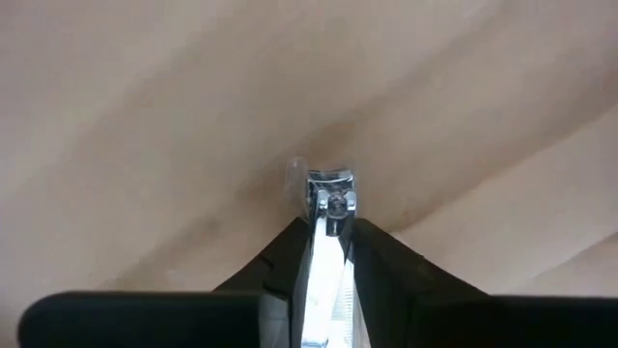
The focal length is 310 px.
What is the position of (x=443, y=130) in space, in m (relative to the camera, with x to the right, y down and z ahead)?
(0.048, -0.016, 0.109)

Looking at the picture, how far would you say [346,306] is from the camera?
114mm

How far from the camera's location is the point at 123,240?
0.394 ft

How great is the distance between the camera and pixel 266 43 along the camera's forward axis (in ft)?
0.342

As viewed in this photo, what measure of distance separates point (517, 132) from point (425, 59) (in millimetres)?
42

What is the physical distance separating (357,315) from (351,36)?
3.91 inches

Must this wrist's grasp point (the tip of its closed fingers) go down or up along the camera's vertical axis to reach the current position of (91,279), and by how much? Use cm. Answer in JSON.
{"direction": "down", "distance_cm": 2.3}

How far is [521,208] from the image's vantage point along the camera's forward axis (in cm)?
11.6

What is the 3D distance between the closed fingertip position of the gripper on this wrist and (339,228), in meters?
0.001

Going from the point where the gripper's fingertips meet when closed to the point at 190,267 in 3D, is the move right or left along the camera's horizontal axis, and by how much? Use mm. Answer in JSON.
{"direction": "left", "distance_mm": 56}

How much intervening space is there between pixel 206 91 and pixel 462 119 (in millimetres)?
89

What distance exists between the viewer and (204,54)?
0.346ft

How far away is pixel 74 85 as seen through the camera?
0.108 meters

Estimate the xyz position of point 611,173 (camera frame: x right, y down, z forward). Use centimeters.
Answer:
(11.0, -0.1, 11.1)

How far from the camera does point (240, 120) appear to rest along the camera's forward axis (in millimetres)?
110

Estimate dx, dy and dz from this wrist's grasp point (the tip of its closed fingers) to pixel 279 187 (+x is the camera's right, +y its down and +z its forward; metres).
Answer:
(-0.020, -0.015, 0.005)

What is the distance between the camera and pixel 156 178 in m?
0.114

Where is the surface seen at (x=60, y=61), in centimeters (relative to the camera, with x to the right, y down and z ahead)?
(-8.4, -4.0, 10.6)

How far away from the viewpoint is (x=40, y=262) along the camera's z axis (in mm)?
123

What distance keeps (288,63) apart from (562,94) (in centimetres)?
9.4

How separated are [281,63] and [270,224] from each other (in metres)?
0.058

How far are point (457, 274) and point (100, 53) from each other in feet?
0.498
